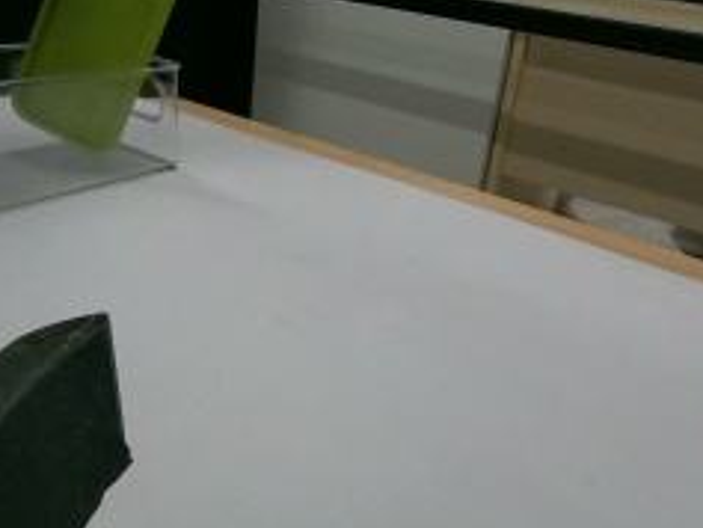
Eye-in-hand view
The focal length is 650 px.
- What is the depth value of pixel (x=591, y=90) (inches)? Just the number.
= 55.0
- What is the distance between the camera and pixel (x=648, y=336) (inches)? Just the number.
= 12.7
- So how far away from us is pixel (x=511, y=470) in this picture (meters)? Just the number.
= 0.228
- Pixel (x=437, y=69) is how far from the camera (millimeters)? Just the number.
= 1555
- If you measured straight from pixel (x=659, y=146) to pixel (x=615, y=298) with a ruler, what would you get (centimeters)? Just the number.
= 114.5
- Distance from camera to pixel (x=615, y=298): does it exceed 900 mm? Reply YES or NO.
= NO
